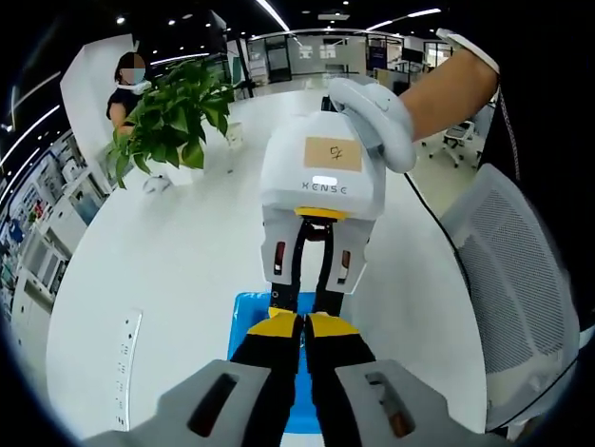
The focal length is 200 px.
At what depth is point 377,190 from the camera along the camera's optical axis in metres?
0.088

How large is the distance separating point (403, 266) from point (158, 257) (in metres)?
0.474

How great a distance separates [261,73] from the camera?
4.519 metres

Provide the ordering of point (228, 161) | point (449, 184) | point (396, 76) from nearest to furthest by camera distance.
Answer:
point (228, 161) → point (449, 184) → point (396, 76)

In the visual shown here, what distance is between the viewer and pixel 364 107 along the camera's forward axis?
0.080 m

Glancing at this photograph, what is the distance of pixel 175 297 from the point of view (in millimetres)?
288

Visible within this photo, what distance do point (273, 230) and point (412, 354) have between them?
0.790 feet

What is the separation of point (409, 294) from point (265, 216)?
0.784 feet

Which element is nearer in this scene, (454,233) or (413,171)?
(454,233)

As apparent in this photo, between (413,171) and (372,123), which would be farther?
(413,171)

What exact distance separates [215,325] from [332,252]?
22.2cm

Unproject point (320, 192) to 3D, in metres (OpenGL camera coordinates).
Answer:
(0.010, 0.013, -0.083)

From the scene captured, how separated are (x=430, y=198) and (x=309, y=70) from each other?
5203 millimetres

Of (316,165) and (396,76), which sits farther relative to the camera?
(396,76)

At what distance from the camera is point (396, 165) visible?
0.297 ft

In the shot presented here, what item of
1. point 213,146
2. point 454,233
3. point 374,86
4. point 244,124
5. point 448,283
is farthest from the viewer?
point 244,124

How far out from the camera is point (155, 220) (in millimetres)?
442

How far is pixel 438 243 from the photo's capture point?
11.72 inches

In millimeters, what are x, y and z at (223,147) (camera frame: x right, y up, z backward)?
(-273, 279, -671)

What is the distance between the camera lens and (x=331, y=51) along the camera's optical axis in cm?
400.6

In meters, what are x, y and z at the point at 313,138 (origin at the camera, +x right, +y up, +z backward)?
(0.007, 0.038, -0.085)

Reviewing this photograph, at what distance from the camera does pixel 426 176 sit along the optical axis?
62.05 inches

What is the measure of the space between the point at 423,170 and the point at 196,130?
1948mm
